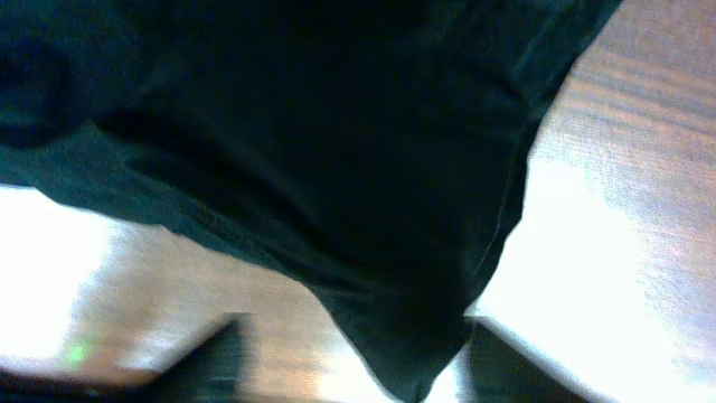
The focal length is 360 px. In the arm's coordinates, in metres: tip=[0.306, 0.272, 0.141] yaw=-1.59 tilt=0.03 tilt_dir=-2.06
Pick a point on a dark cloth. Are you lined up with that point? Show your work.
Dark cloth: at (311, 132)
Where the gripper would land: (349, 157)
Gap right in the image: about -0.022 m
Gap up in the image: about 0.016 m
Image right, in the arm's axes = (cos(yaw), sin(yaw)) = (cos(-1.59), sin(-1.59)) = (-0.019, -1.000)
Image up, in the arm's axes = (-sin(yaw), cos(yaw)) = (1.000, -0.019)
Move = gap right * image right + gap up * image up = -0.022 * (-0.019, -1.000) + 0.016 * (1.000, -0.019) = (0.016, 0.022) m
New position = tip + move = (0.306, 0.272) + (0.016, 0.022) = (0.322, 0.294) m
Distance to move = sqrt(0.016^2 + 0.022^2) = 0.027 m
Lined up (within 0.02 m)? 0.027 >= 0.02, so no
